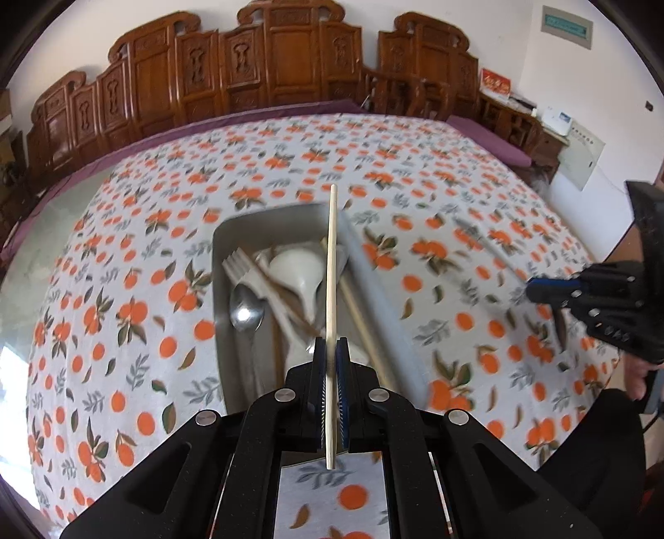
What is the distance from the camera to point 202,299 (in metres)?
0.23

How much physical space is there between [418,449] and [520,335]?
0.814ft

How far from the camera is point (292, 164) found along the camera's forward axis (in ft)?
1.29

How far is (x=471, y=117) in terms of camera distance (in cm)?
119.9

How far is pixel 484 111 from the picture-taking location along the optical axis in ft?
3.62

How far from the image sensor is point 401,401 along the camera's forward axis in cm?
7.5

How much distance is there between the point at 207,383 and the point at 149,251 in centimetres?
19.8

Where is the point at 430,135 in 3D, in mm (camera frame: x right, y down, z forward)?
(260, -385, 553)

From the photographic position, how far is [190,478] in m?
0.04

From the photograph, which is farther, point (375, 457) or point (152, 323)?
point (152, 323)

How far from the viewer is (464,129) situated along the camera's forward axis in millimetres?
924

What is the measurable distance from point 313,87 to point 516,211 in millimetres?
1115

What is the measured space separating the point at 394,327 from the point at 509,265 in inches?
7.86

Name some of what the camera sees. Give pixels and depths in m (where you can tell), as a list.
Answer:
- white fork [241, 268]: 0.218 m
- steel spoon [246, 309]: 0.206 m
- pale wooden chopstick [332, 265]
- white soup spoon [297, 270]: 0.227 m
- metal tray [217, 290]: 0.181 m

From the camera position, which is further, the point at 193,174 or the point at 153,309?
the point at 193,174

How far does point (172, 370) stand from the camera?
18.2 cm

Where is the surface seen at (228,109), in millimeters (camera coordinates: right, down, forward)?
(-498, -829, 944)
